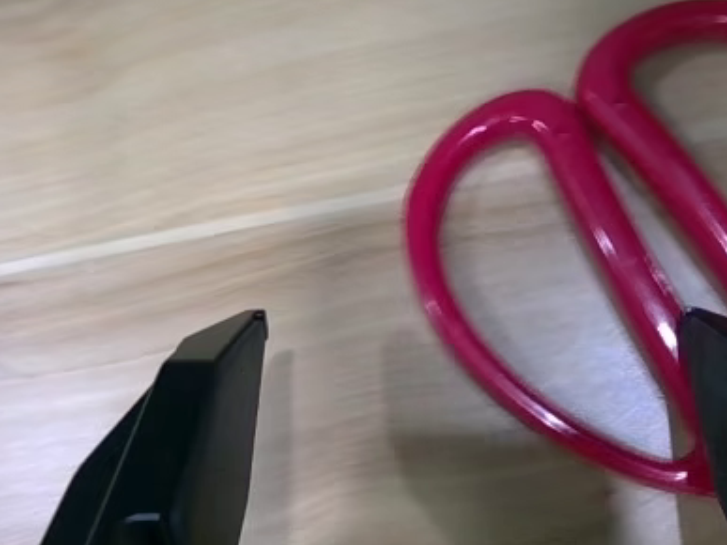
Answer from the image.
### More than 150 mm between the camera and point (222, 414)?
No

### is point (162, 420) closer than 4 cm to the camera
No

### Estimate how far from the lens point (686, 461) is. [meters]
0.126 m

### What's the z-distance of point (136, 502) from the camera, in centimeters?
7.9 cm

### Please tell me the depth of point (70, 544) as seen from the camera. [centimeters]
7.6 cm

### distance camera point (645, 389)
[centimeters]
13.4 cm

